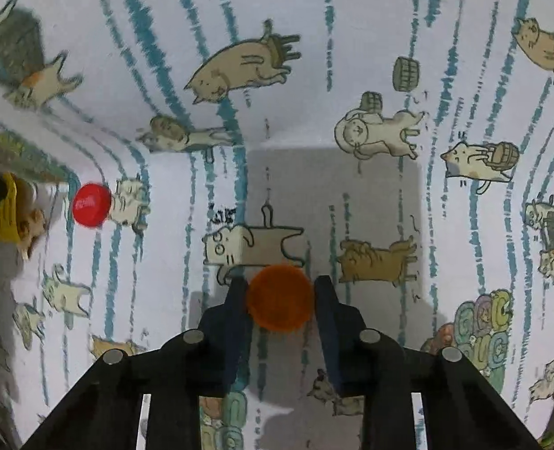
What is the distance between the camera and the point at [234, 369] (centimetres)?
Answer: 7
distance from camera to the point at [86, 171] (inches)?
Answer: 5
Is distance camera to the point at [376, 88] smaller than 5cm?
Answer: no
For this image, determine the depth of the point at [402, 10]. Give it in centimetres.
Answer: 6
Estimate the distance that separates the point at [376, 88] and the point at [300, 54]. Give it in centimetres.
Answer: 3
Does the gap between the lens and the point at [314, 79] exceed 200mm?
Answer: no
